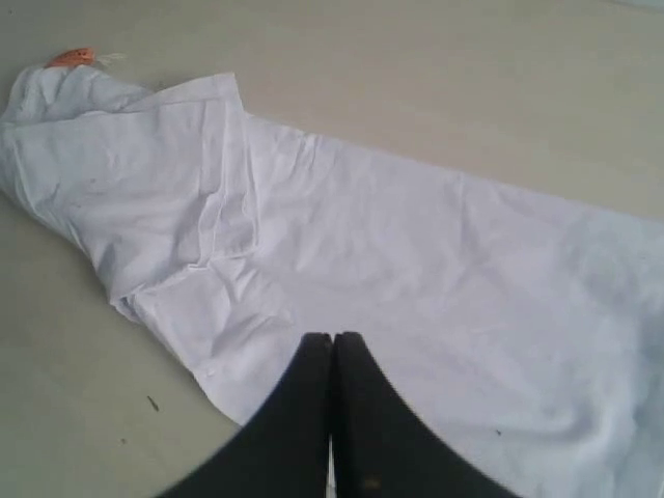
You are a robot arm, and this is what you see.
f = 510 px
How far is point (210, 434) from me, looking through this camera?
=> 14.4 inches
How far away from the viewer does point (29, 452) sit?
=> 15.4 inches
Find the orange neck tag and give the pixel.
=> (73, 57)
